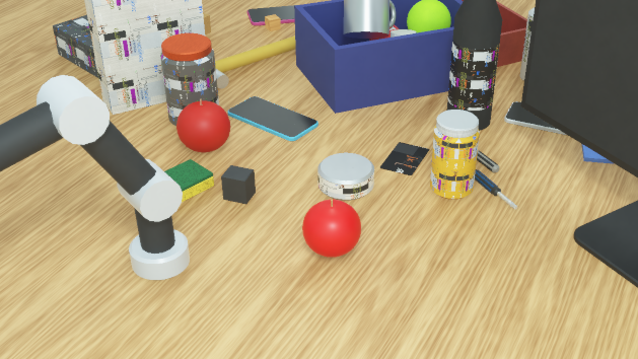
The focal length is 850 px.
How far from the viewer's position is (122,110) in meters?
1.48

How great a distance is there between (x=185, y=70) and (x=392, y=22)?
432mm

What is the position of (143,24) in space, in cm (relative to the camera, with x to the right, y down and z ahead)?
(-28.8, -25.4, 141.9)

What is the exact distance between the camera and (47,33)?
1.75 meters

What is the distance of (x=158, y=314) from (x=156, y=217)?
0.12m

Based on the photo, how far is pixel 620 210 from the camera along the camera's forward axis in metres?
1.21

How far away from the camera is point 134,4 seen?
139.5 centimetres

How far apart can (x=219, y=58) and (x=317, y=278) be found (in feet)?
2.24

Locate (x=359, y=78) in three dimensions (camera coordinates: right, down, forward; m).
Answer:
(0.070, -0.173, 1.452)

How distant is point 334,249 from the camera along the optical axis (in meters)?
1.11

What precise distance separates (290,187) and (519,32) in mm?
601

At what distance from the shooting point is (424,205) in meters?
1.24

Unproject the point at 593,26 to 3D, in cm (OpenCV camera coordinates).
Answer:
(36.8, -20.5, 112.1)

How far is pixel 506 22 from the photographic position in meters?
1.69

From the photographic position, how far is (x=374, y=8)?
150.6cm

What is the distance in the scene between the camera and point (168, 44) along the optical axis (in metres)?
1.38
